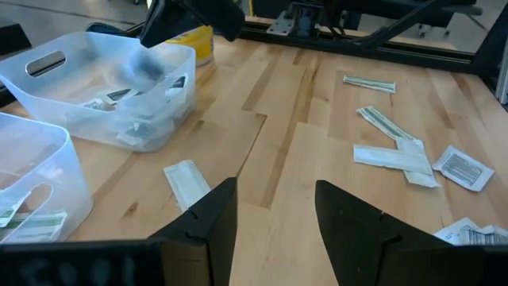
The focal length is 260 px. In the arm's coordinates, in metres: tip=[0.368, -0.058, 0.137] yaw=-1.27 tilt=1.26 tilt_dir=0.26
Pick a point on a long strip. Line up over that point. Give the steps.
Long strip: at (188, 181)
Spot straight below the gripper: below the picture
Error right in the picture ≈ -0.071 m
Error up in the picture ≈ 0.119 m
Picture right, in the arm's axes = (cos(yaw), sin(yaw)) = (cos(-1.27), sin(-1.27)) = (0.296, -0.955)
Picture up, in the arm's axes = (-sin(yaw), cos(yaw)) = (0.955, 0.296)
Move = error right · picture right + error up · picture up = -0.071 · (0.296, -0.955) + 0.119 · (0.955, 0.296) = (0.093, 0.103) m
Goal = tip + move = (0.368, -0.058) + (0.093, 0.103) = (0.461, 0.045) m
Distance to move = √(0.093² + 0.103²) = 0.139 m
Lined up to begin with (within 0.02 m)? 0.139 ≥ 0.02, so no
